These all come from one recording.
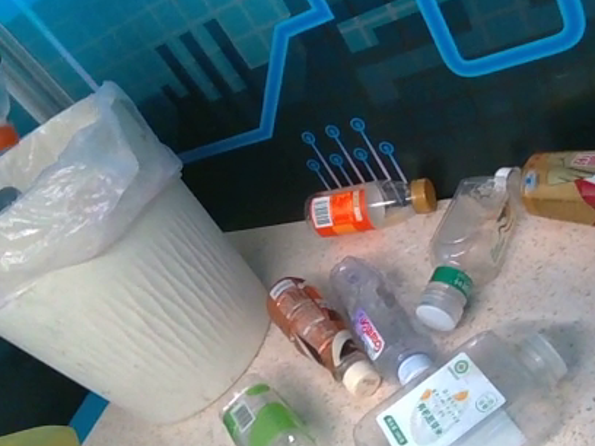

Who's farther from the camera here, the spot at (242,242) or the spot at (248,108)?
The spot at (242,242).

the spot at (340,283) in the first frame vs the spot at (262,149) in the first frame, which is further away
The spot at (262,149) in the first frame.

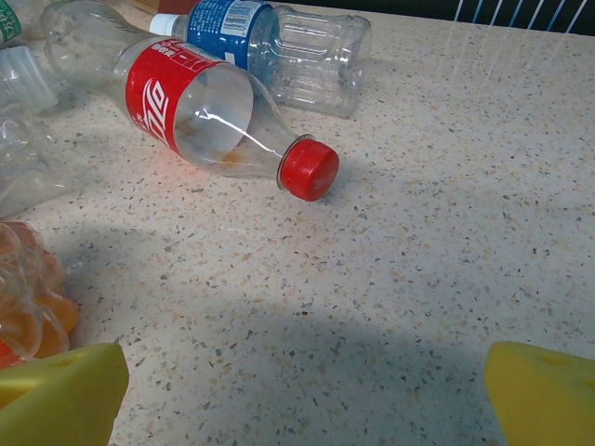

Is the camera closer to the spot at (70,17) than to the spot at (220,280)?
No.

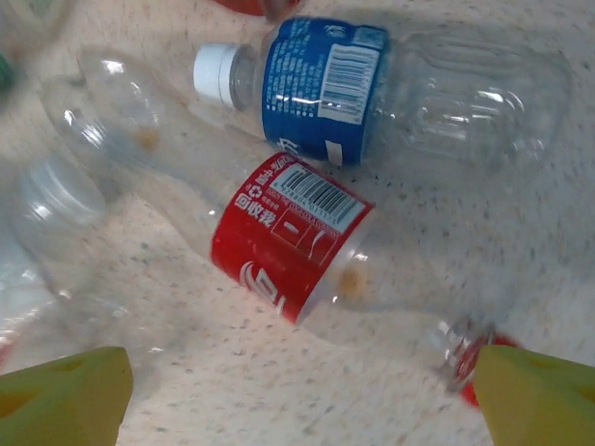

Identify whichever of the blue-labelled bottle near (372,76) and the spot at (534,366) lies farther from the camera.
The blue-labelled bottle near (372,76).

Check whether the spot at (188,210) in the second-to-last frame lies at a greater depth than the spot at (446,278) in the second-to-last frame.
Yes.

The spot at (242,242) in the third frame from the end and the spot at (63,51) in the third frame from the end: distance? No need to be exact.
35 centimeters.

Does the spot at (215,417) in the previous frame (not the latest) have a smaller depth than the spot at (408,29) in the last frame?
Yes.

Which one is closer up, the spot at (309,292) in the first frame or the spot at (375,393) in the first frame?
The spot at (375,393) in the first frame.

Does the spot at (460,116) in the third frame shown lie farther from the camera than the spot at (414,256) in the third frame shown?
No.

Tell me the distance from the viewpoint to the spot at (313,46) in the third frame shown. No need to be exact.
15 centimeters.

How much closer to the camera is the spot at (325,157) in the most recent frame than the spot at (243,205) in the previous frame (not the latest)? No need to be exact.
4 centimeters.

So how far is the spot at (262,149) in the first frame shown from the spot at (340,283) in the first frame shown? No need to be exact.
24 centimeters.

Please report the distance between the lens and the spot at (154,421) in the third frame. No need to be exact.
19 centimeters.

